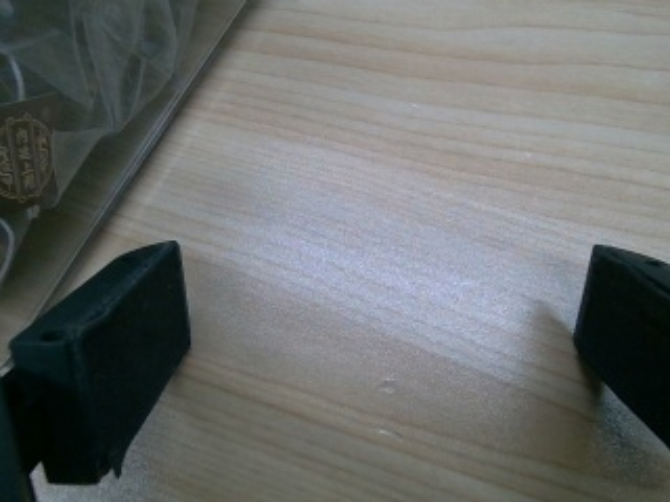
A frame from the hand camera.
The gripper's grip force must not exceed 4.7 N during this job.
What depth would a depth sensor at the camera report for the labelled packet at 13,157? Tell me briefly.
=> 9.5 cm from the camera.
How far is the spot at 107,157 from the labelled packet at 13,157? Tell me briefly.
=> It comes to 4.1 cm.
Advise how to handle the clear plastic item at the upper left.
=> Grip it gently to avoid crushing or tearing it.
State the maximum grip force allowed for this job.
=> 4.7 N
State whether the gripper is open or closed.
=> It is open.
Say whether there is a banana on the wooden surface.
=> No, there isn't.
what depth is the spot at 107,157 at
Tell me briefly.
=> 13.5 cm from the camera.
